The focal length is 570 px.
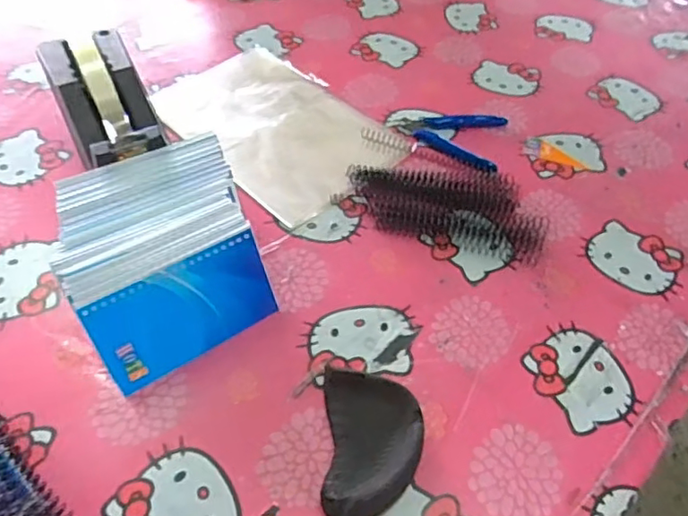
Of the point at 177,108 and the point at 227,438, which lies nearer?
the point at 227,438

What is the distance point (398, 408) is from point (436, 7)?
0.615 m

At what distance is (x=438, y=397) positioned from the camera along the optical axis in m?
0.434

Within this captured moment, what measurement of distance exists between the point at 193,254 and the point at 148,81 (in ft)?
1.159

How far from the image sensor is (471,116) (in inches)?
24.95

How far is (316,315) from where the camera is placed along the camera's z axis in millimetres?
480

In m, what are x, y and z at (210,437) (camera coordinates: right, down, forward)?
(-0.093, 0.126, 0.418)

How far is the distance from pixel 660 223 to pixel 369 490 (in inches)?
15.05

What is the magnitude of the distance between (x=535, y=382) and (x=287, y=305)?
0.684 ft

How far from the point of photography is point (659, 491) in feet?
3.863

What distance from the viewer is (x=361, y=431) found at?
0.404 meters

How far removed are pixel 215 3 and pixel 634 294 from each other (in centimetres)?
67.0

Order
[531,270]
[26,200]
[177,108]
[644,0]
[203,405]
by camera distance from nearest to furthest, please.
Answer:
[203,405] < [531,270] < [26,200] < [177,108] < [644,0]

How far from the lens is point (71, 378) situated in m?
0.446

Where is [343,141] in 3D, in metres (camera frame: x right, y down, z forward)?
(0.000, -0.125, 0.612)

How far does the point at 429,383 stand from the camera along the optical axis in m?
0.441

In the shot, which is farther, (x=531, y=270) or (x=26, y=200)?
(x=26, y=200)

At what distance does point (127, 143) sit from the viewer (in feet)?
1.559

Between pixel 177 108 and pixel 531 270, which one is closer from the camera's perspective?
pixel 531 270

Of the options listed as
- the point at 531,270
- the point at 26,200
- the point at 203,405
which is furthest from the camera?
the point at 26,200

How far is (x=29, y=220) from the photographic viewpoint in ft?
1.787

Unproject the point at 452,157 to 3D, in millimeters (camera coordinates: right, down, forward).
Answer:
(114, -105, 590)

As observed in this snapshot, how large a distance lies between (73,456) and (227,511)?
114 mm
